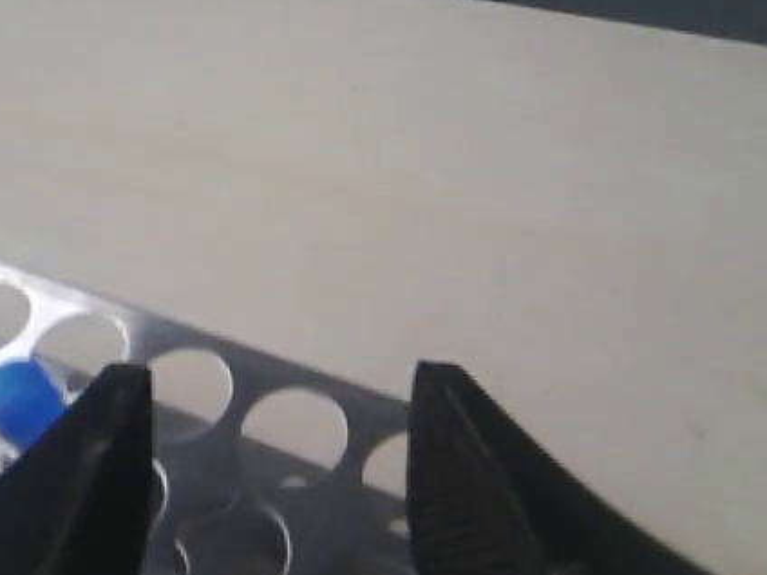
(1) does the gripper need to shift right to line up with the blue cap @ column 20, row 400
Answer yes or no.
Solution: no
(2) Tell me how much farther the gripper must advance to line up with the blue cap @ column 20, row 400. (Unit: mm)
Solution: 21 mm
